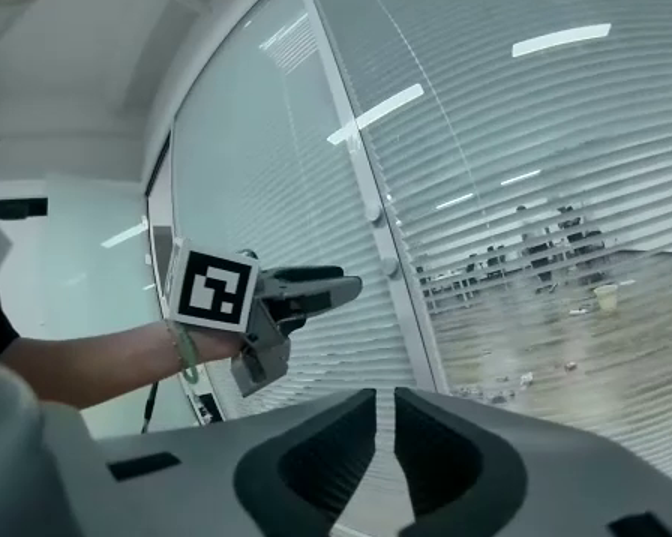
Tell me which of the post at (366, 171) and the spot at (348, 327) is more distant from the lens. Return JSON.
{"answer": "spot at (348, 327)"}

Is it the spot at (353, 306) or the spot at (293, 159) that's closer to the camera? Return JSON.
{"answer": "spot at (353, 306)"}

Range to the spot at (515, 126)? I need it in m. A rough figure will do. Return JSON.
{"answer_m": 0.26}

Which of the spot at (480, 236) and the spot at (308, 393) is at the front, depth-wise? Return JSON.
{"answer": "spot at (480, 236)"}

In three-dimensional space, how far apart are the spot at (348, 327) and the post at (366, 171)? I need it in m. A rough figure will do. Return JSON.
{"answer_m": 0.32}

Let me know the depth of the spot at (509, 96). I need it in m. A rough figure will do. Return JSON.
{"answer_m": 0.26}

